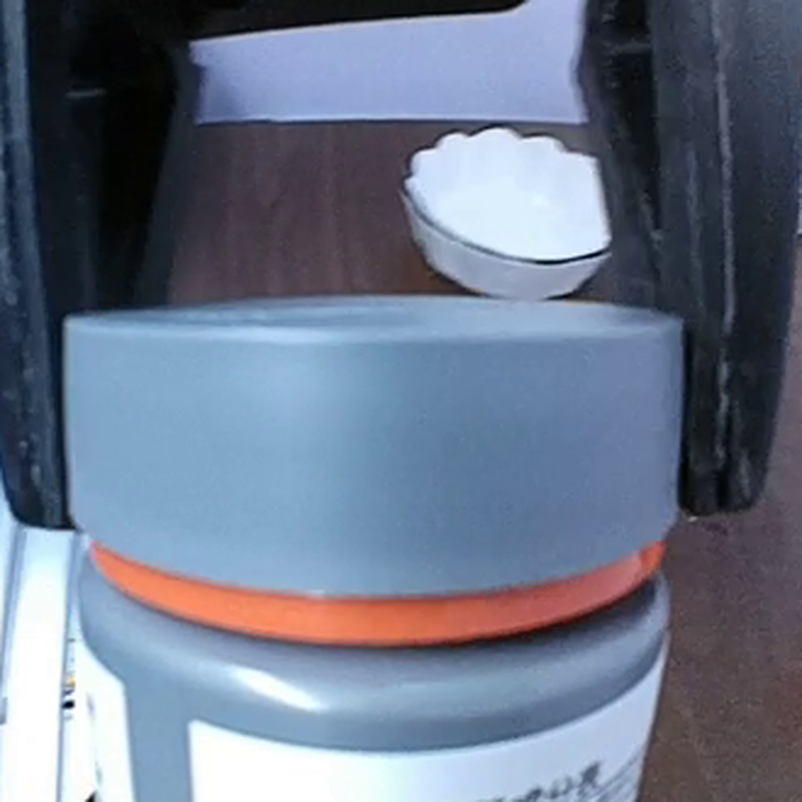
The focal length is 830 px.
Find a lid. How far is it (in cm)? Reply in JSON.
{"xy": [413, 444], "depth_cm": 4.4}
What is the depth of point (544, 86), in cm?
64.7
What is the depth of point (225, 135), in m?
0.59
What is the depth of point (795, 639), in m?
0.34
